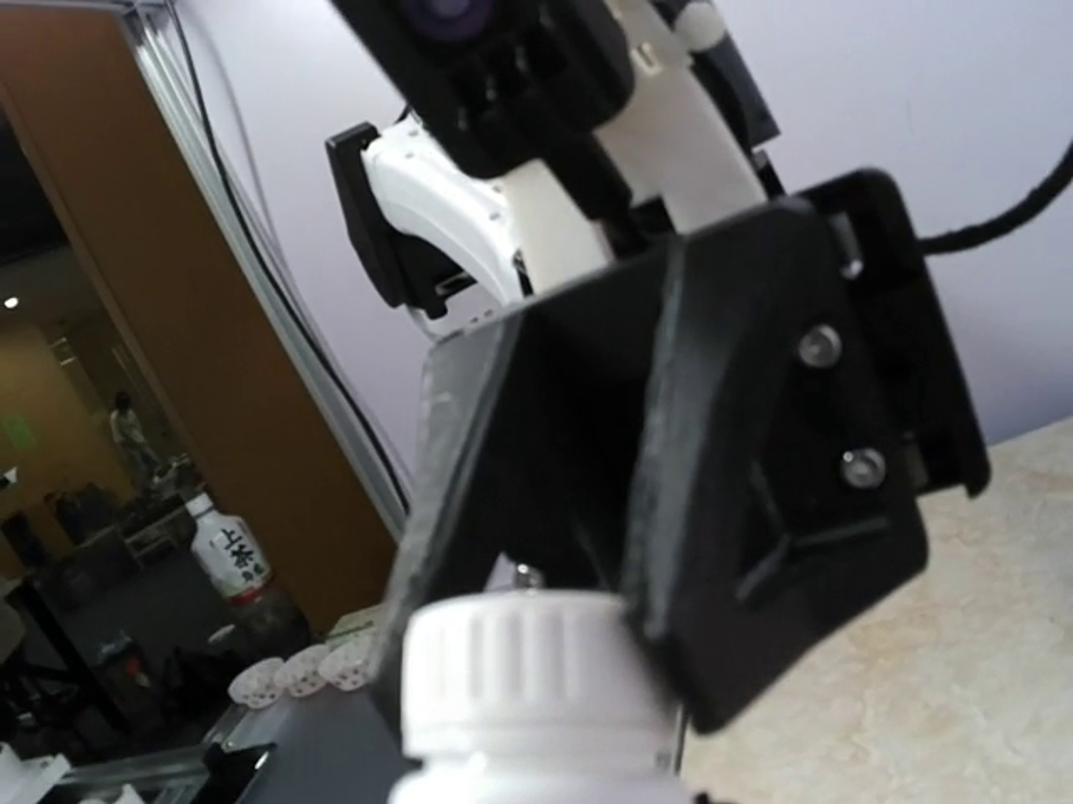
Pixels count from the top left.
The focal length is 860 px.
For this image, determine the depth of the white cap at (515, 670). (Unit: centimetres) A rough figure will do.

8 cm

